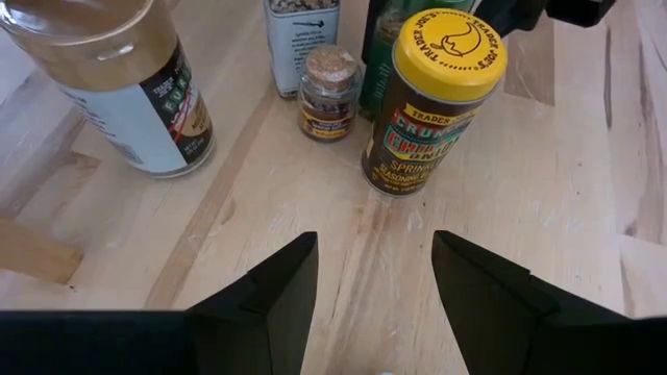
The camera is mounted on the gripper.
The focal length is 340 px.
What depth would a depth sensor at the camera report for pixel <309, 191>?

Pixel <309, 191> sits about 24.9 centimeters away.

What depth would a depth sensor at the camera report for pixel <381, 233>?

Pixel <381, 233> sits about 24.1 centimeters away.

What depth would a depth sensor at the camera report for pixel <330, 59>?

Pixel <330, 59> sits about 21.9 centimeters away.

What depth would a depth sensor at the camera report for pixel <513, 52>?

Pixel <513, 52> sits about 34.9 centimeters away.

What depth would a depth sensor at the camera report for pixel <445, 285>?

Pixel <445, 285> sits about 8.9 centimeters away.

What depth would a depth sensor at the camera report for pixel <637, 97>?

Pixel <637, 97> sits about 34.8 centimeters away.

Is pixel <494, 321> more than 3 centimeters from where the picture was taken? (Y/N)

Y

